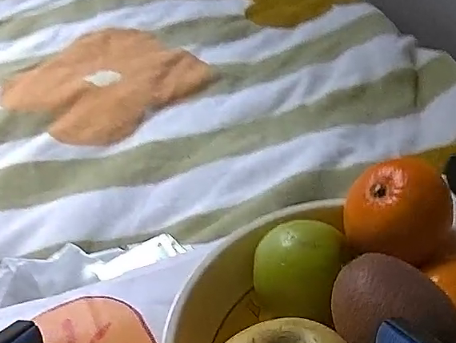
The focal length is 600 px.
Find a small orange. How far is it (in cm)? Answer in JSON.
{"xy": [399, 210], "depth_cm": 27.9}
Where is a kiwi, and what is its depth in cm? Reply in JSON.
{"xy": [377, 289], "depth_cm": 24.2}
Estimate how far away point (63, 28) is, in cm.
92.7
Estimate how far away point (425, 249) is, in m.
0.28
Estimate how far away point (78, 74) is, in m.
0.83
